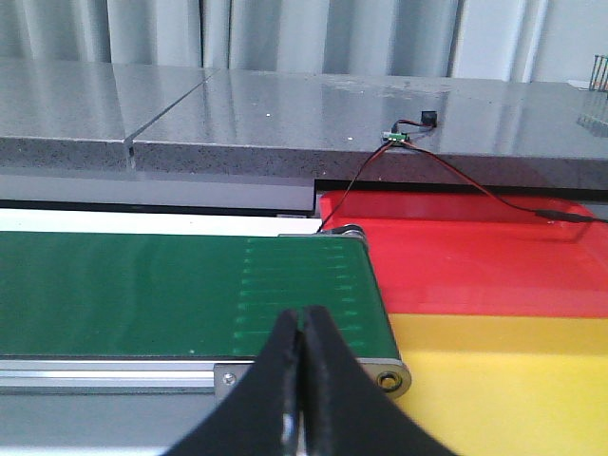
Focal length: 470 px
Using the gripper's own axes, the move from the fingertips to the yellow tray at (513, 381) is 154 mm right, 168 mm down and 190 mm forward.
